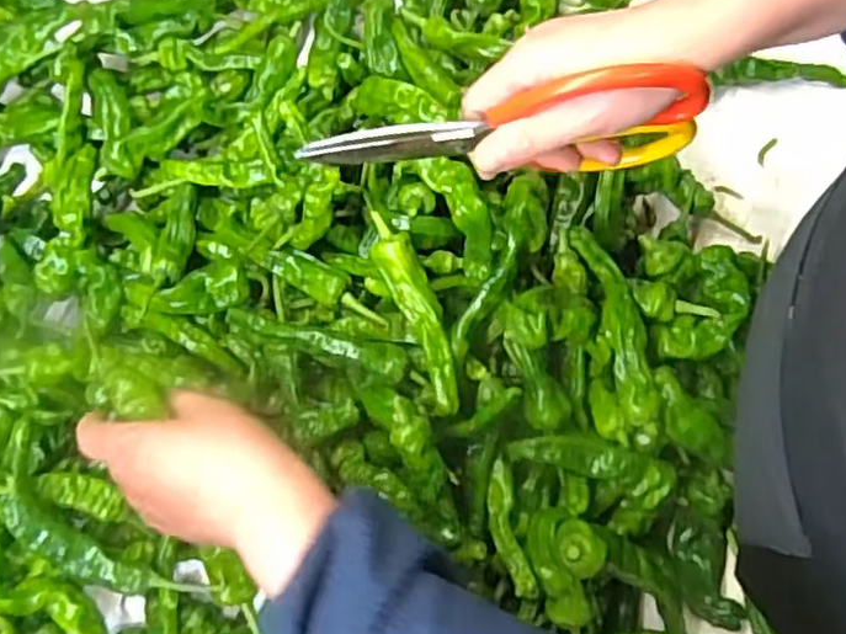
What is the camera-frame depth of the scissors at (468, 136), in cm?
42.2
